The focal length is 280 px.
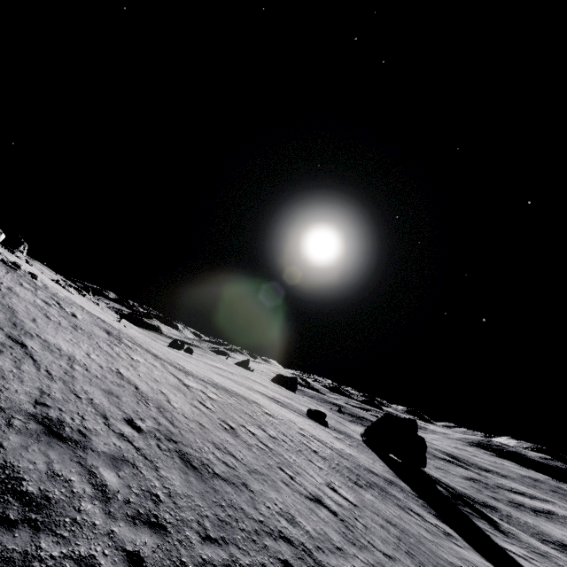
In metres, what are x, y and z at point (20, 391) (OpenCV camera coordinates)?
(-7.59, 3.11, 8.19)

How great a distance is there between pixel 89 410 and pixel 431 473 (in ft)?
312

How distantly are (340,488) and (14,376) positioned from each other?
15.6 metres

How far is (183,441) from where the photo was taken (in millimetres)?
10602

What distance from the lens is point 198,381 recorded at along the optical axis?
877 inches

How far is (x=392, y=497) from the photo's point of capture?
2008cm

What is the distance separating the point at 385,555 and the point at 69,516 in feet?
36.9

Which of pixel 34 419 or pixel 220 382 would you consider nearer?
pixel 34 419

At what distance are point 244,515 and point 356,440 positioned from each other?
35.7 metres

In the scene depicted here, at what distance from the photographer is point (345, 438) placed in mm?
36688

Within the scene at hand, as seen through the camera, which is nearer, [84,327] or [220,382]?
[84,327]

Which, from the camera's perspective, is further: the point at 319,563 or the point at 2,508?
the point at 319,563

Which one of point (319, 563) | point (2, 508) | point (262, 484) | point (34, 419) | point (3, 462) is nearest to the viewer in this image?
point (2, 508)

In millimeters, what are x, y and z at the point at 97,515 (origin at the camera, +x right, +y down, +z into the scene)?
(-3749, 4680, 5727)

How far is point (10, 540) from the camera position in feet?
14.7

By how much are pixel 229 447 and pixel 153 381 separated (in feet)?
19.4

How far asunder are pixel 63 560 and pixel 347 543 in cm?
924

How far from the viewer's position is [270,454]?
14336mm

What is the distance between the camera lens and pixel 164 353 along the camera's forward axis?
27797mm

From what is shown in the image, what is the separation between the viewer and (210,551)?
21.0 ft

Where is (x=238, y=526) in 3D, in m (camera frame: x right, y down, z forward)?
(-1.22, 6.63, 7.73)

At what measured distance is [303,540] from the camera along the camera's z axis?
8.73 meters

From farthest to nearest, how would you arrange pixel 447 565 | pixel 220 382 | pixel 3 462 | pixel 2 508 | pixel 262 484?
pixel 220 382, pixel 447 565, pixel 262 484, pixel 3 462, pixel 2 508
